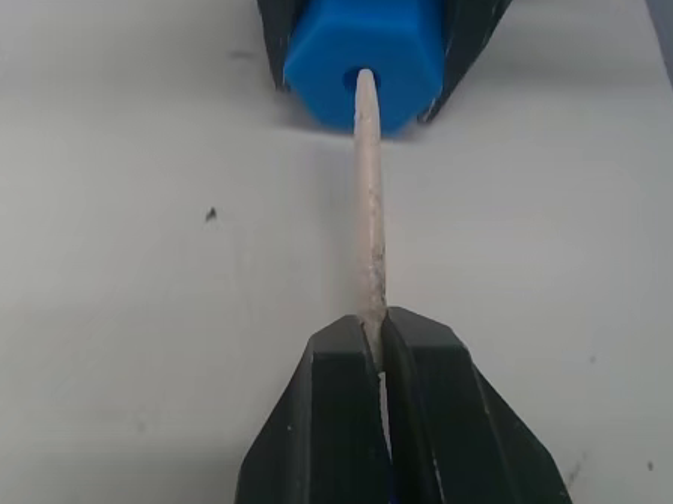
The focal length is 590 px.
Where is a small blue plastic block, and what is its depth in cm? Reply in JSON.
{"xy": [372, 14], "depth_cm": 11.2}
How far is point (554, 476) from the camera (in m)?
0.07
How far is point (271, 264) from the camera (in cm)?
12.0
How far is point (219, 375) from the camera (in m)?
0.11
